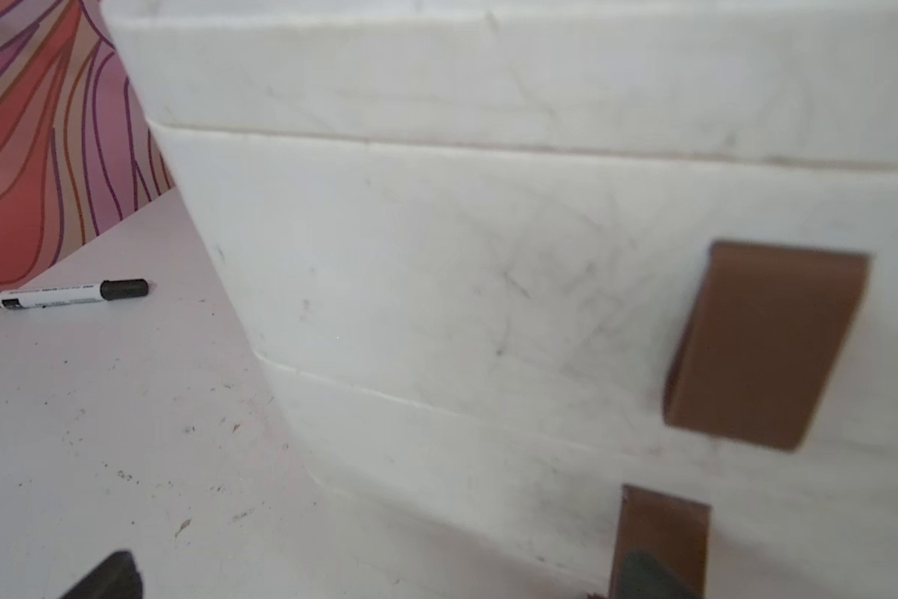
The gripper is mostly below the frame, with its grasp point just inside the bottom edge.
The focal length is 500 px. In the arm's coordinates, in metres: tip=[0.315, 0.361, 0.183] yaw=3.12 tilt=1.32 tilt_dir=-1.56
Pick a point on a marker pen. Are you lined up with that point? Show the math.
Marker pen: pixel (102, 290)
Going straight down, the gripper lands: below the image
Error right in the image ~ -0.273 m
Error up in the image ~ 0.294 m
Image right, in the arm's axes = (cos(yaw), sin(yaw)) = (cos(3.12), sin(3.12)) = (-1.000, 0.022)
Image up, in the arm's axes = (-sin(yaw), cos(yaw)) = (-0.022, -1.000)
Move = error right * image right + error up * image up = -0.273 * (-1.000, 0.022) + 0.294 * (-0.022, -1.000) = (0.267, -0.300) m
New position = tip + move = (0.315, 0.361) + (0.267, -0.300) = (0.582, 0.061) m
Length of the move = sqrt(0.267**2 + (-0.300)**2) = 0.402 m
Lined up (within 0.02 m)? 0.402 >= 0.02, so no
